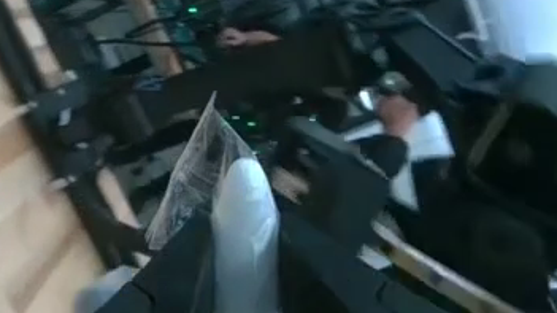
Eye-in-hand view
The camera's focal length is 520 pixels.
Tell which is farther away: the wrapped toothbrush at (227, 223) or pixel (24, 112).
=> pixel (24, 112)
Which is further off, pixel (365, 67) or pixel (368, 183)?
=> pixel (365, 67)
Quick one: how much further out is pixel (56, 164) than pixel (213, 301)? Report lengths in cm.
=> 55.3 cm
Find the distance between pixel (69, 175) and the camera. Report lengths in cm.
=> 64.7 cm
